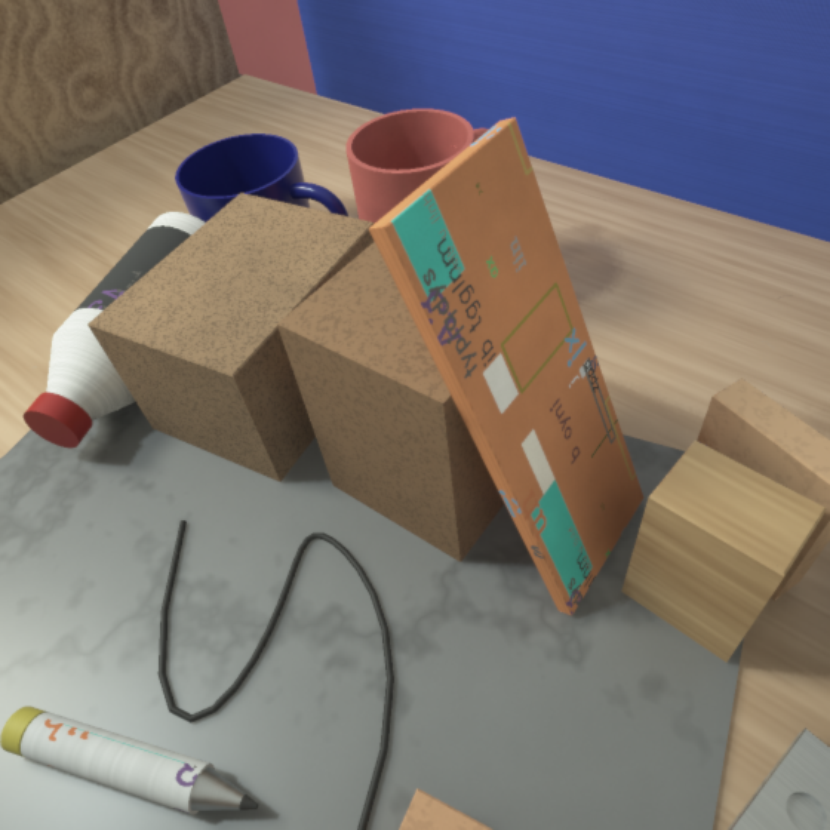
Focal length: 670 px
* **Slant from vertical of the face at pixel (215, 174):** 2°
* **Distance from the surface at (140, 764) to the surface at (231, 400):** 148 mm
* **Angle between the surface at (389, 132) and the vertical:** 0°
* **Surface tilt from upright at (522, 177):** 23°
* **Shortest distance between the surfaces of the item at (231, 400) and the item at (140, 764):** 131 mm
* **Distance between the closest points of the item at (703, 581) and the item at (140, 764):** 166 mm
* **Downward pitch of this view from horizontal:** 49°
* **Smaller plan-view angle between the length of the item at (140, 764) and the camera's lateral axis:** 16°
